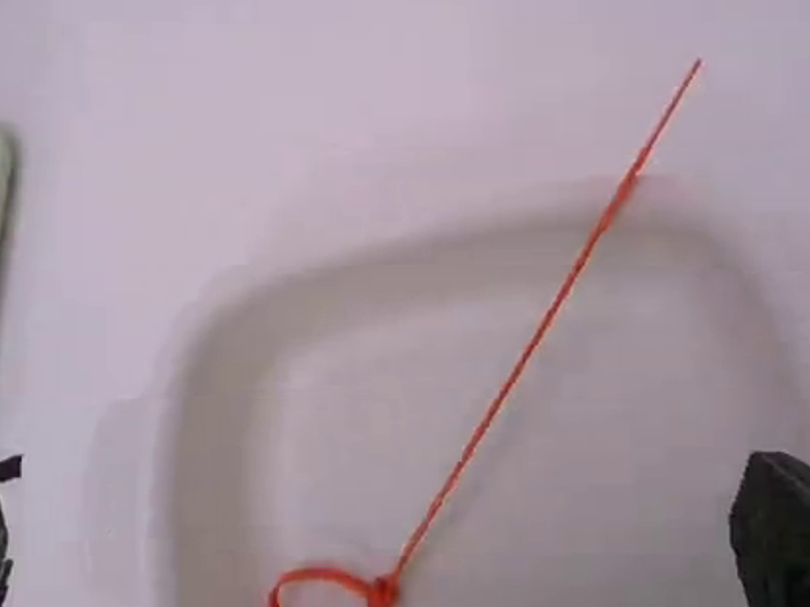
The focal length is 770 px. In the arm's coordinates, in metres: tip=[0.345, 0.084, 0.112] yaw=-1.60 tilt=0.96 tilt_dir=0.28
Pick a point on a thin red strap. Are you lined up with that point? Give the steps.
Thin red strap: pixel (378, 592)
Where the gripper would land if it went straight down: (585, 544)
Error right in the image ≈ -0.063 m
Error up in the image ≈ -0.012 m
Image right, in the arm's axes = (cos(yaw), sin(yaw)) = (cos(-1.60), sin(-1.60)) = (-0.029, -1.000)
Image up, in the arm's axes = (-sin(yaw), cos(yaw)) = (1.000, -0.029)
Move = error right × image right + error up × image up = -0.063 × (-0.029, -1.000) + (-0.012) × (1.000, -0.029) = (-0.010, 0.063) m
Goal = tip + move = (0.345, 0.084) + (-0.010, 0.063) = (0.335, 0.147) m
Distance to move = √((-0.010)² + 0.063²) = 0.064 m
Lined up (within 0.02 m)? 0.064 ≥ 0.02, so no
